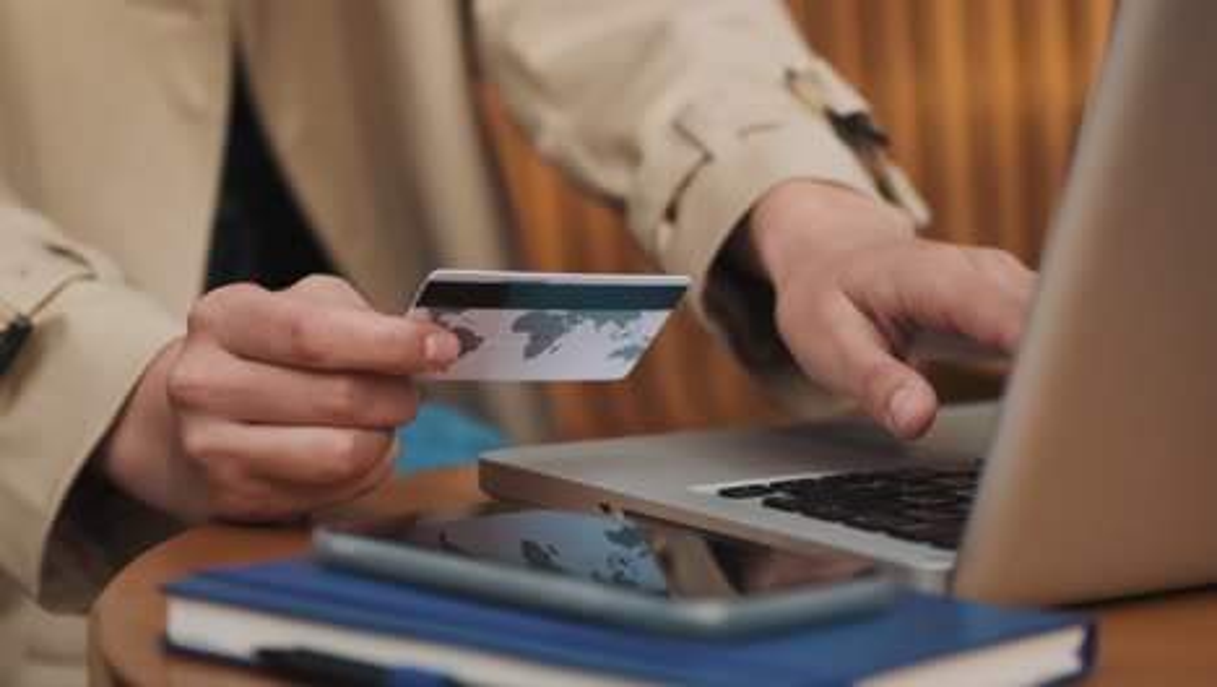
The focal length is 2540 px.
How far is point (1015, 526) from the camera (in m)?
0.648
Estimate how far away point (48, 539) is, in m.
0.941
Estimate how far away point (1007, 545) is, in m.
0.652
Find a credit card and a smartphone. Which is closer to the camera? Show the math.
Credit card: pixel (547, 321), depth ≈ 77.5 cm
Smartphone: pixel (609, 568), depth ≈ 64.3 cm
Compare the depths: 64.3 < 77.5
Closer: smartphone
